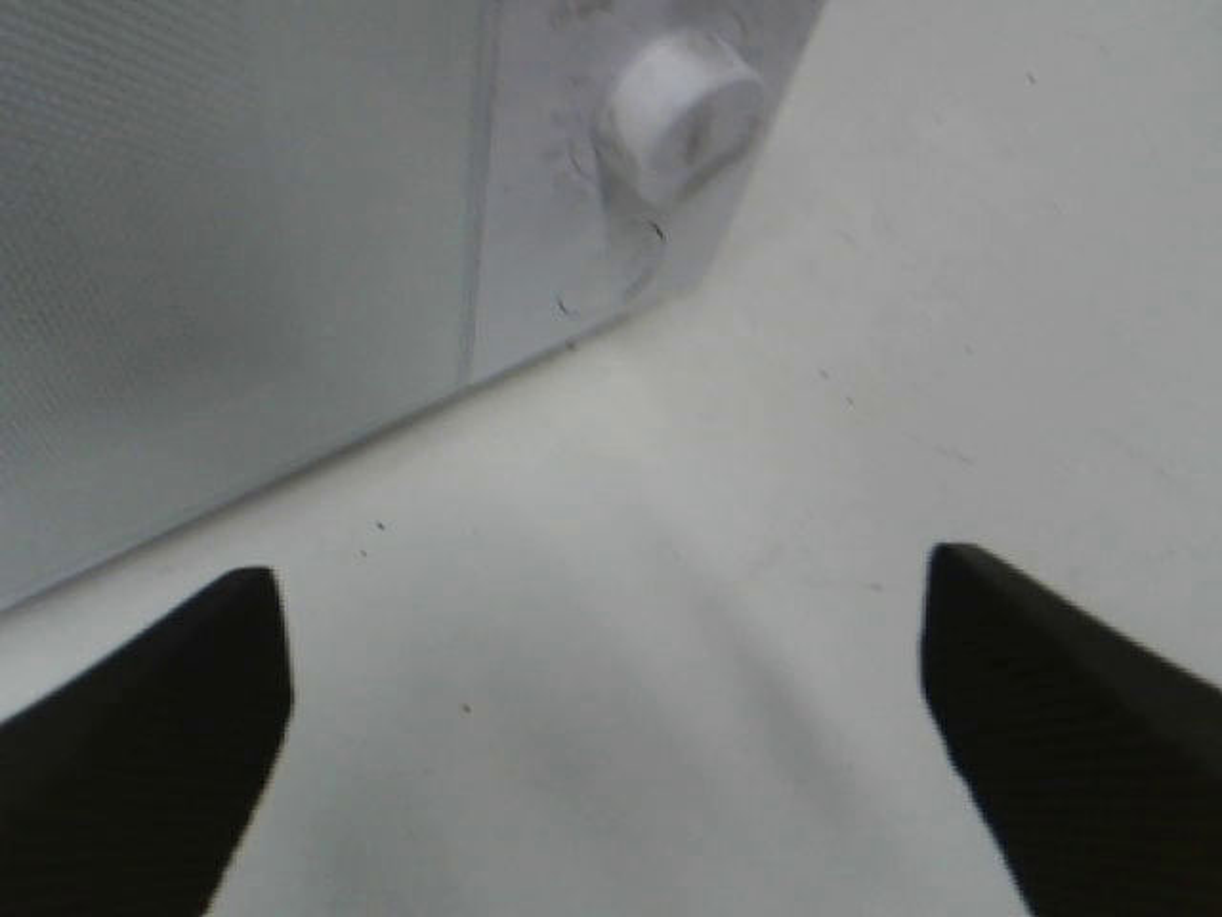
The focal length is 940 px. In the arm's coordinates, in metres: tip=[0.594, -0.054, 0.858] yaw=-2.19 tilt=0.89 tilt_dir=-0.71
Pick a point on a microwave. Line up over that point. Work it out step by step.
Microwave: at (294, 220)
Where the gripper would land: (532, 809)
Offset right in the picture ≈ -0.057 m
Offset up in the picture ≈ 0.093 m
Picture right, in the arm's axes = (cos(yaw), sin(yaw)) = (cos(-2.19), sin(-2.19)) = (-0.580, -0.814)
Picture up, in the arm's axes = (-sin(yaw), cos(yaw)) = (0.814, -0.580)
Move = offset right × picture right + offset up × picture up = -0.057 × (-0.580, -0.814) + 0.093 × (0.814, -0.580) = (0.109, -0.008) m
New position = tip + move = (0.594, -0.054) + (0.109, -0.008) = (0.703, -0.062) m
Length of the move = √(0.109² + (-0.008)²) = 0.109 m
Lined up before moving (within 0.02 m)? 0.109 ≥ 0.02, so no
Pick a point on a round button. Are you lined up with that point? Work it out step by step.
Round button: at (680, 113)
Where the gripper would land: (532, 809)
Offset right in the picture ≈ 0.021 m
Offset up in the picture ≈ 0.131 m
Picture right, in the arm's axes = (cos(yaw), sin(yaw)) = (cos(-2.19), sin(-2.19)) = (-0.580, -0.814)
Picture up, in the arm's axes = (-sin(yaw), cos(yaw)) = (0.814, -0.580)
Move = offset right × picture right + offset up × picture up = 0.021 × (-0.580, -0.814) + 0.131 × (0.814, -0.580) = (0.094, -0.093) m
New position = tip + move = (0.594, -0.054) + (0.094, -0.093) = (0.688, -0.147) m
Length of the move = √(0.094² + (-0.093)²) = 0.132 m
Lined up (within 0.02 m)? 0.132 ≥ 0.02, so no
